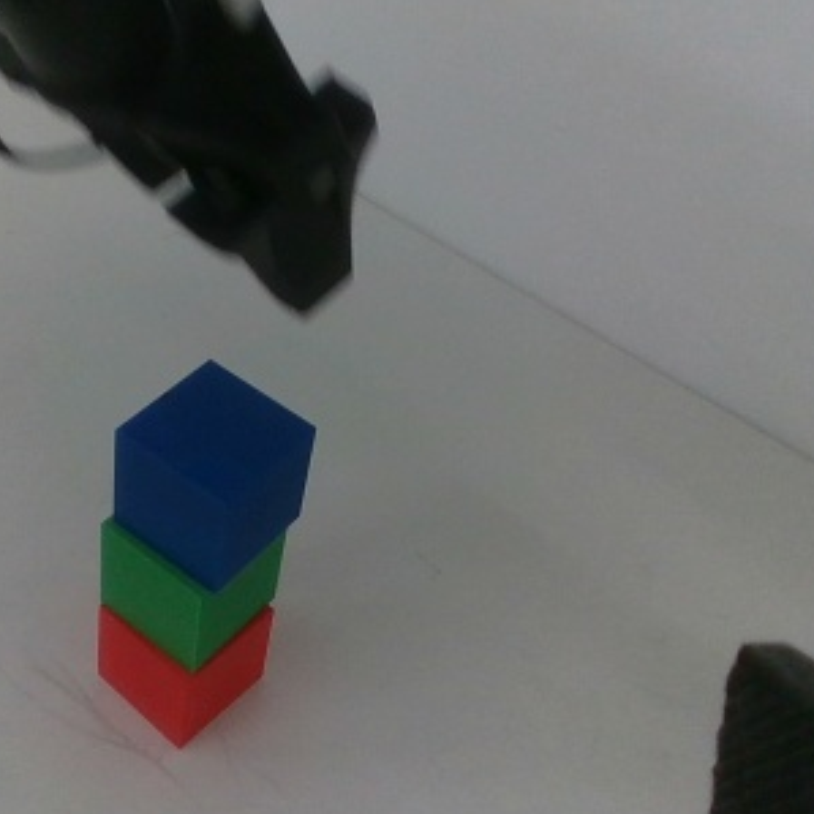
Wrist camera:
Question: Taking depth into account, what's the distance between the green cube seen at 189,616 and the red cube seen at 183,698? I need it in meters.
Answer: They're about 0.06m apart.

